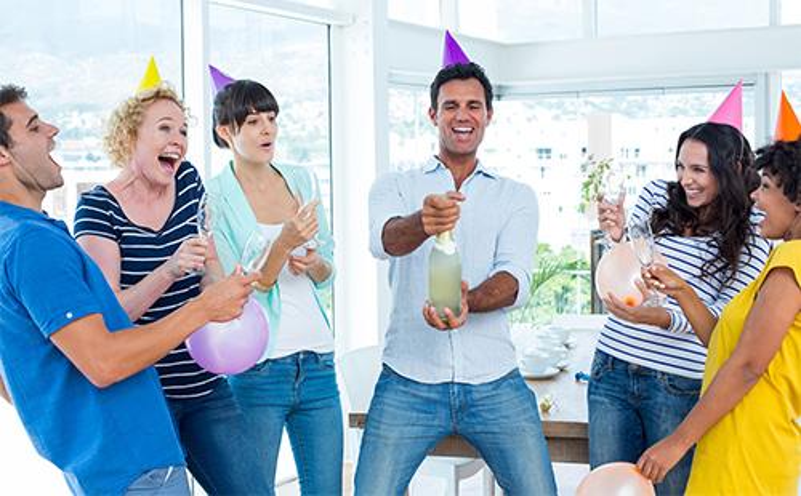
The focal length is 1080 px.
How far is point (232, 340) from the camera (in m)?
2.31
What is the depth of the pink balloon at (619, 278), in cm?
247.7
